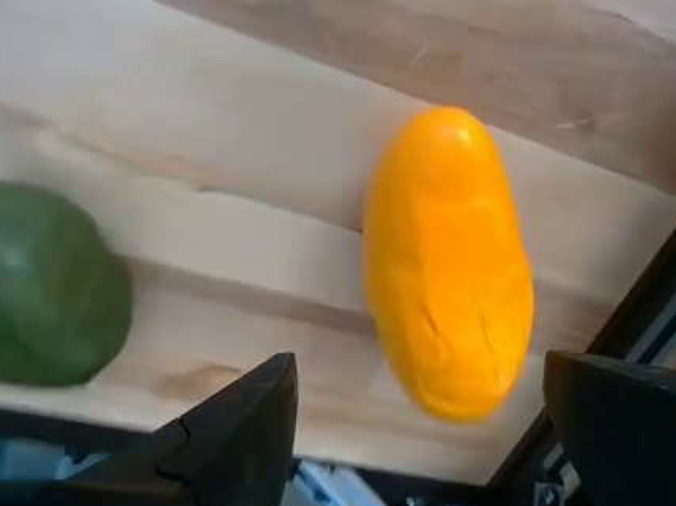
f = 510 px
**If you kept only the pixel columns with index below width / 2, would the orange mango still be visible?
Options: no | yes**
no

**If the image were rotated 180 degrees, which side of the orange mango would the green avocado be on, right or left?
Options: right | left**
right

